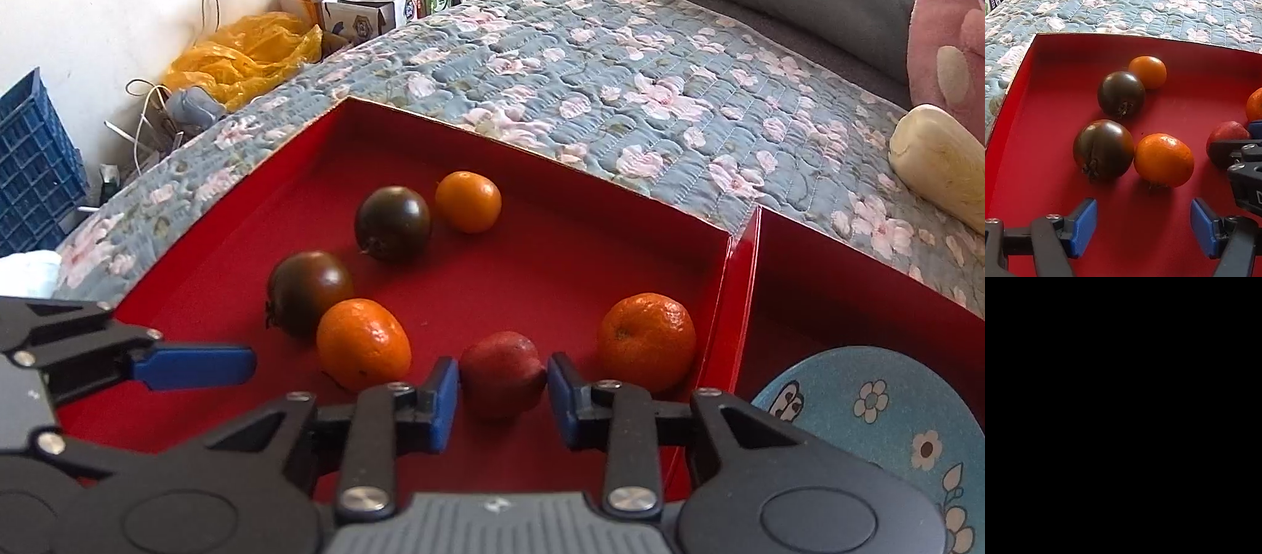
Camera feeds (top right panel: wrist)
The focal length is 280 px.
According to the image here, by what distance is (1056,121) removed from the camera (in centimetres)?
21.1

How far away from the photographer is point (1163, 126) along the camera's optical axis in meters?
0.220

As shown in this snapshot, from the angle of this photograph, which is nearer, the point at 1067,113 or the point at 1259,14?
the point at 1067,113

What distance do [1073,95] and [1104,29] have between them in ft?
0.402

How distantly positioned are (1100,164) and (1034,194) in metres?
0.049

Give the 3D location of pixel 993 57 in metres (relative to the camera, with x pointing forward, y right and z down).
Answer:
(0.265, -0.140, -0.085)

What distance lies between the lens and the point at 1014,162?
18.5cm

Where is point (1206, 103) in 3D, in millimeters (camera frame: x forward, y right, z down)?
(238, 74, -32)

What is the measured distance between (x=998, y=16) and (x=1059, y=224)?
331 mm

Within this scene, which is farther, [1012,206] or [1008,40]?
[1008,40]

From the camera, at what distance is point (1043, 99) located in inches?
8.83

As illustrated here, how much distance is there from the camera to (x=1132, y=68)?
0.761ft

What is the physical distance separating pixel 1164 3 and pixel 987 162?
1.059 ft

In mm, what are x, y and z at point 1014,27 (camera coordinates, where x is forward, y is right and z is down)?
(302, -135, -135)

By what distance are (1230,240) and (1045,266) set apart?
0.195 feet

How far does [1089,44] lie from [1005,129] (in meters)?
0.113

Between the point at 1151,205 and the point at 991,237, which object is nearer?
the point at 991,237

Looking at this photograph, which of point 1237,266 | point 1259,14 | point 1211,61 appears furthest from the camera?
point 1259,14

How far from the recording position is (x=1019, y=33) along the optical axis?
29.2 cm

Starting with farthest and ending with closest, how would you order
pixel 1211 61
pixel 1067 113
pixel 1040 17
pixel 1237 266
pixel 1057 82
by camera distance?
pixel 1040 17, pixel 1211 61, pixel 1057 82, pixel 1067 113, pixel 1237 266

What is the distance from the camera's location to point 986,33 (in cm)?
30.3

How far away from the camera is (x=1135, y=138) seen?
0.211 meters

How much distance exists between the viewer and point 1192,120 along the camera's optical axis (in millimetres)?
226
